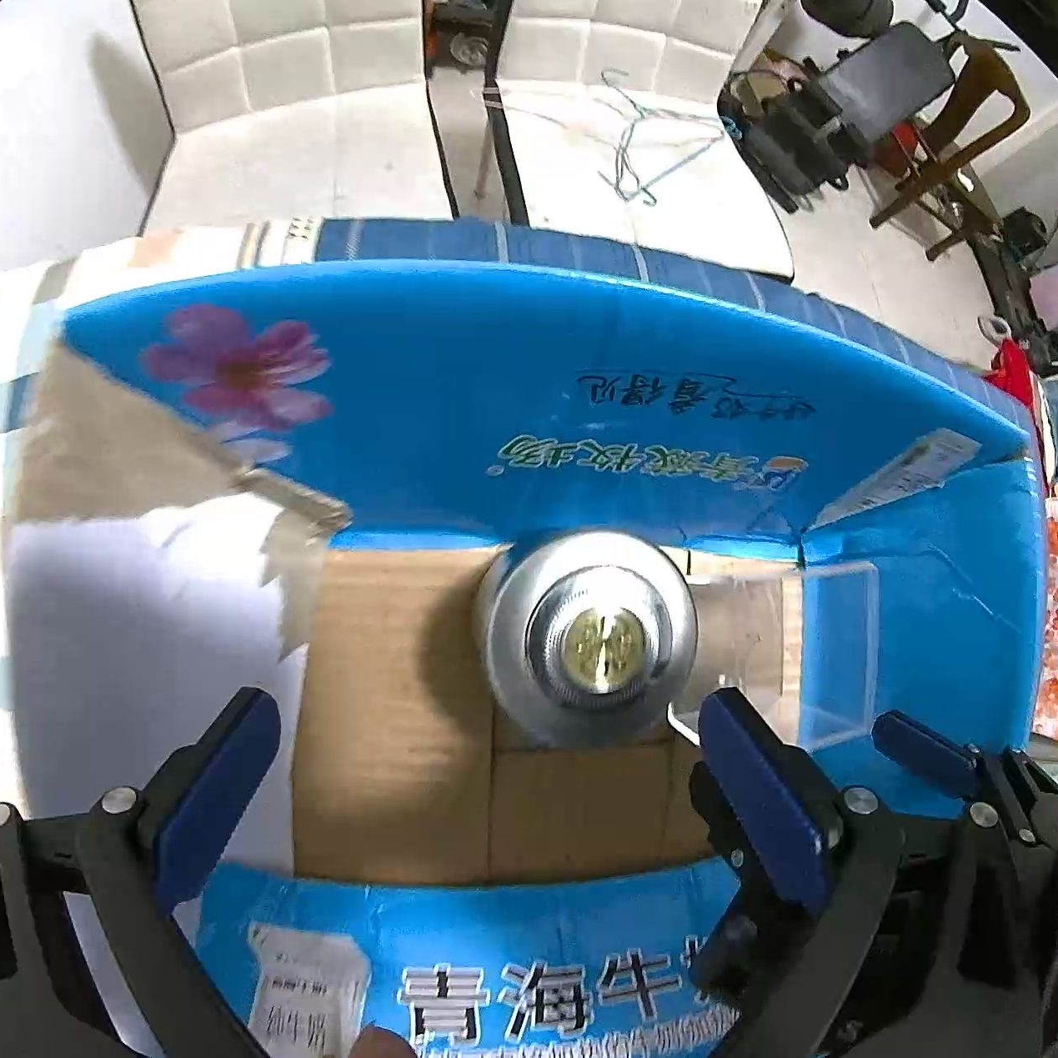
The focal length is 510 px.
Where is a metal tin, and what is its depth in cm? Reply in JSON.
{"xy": [587, 619], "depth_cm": 14.9}
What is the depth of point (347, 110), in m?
0.529
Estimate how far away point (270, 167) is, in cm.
51.9
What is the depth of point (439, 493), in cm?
16.9
